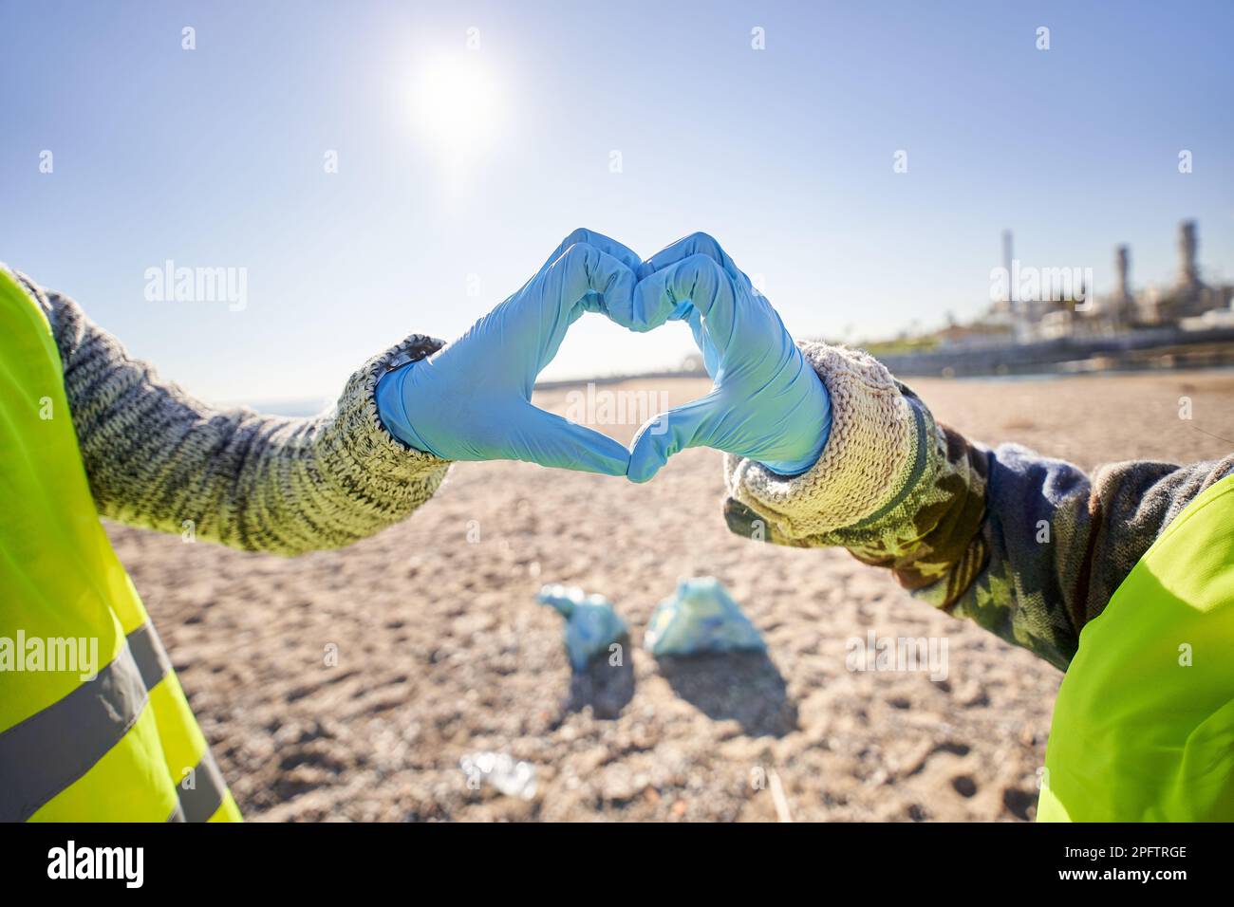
1. am i right that the surface at (x=1191, y=732) is further from camera than the surface at (x=148, y=457)
A: Yes
B: No
B
2. How much distance separates the camera from the blue latex glove at (x=510, y=365)?
A: 161.1cm
B: 41.4cm
C: 81.6cm
B
3. How far does the grey knitted cuff at (x=846, y=458) lie from the point of view of this shot?
A: 18.2cm
B: 38.5cm
C: 81.5cm
D: 8.6cm
B
4. How far from the camera would you say the surface at (x=36, y=366) is?
A: 64.0cm
B: 34.2cm
B
5. What is the distance between the camera and the surface at (x=598, y=454)?
A: 12.5cm
B: 39.4cm
C: 69.9cm
D: 22.2cm
B
6. how far the surface at (x=148, y=457) from the grey knitted cuff at (x=846, y=458)
A: 24.9cm
B: 42.4cm
B
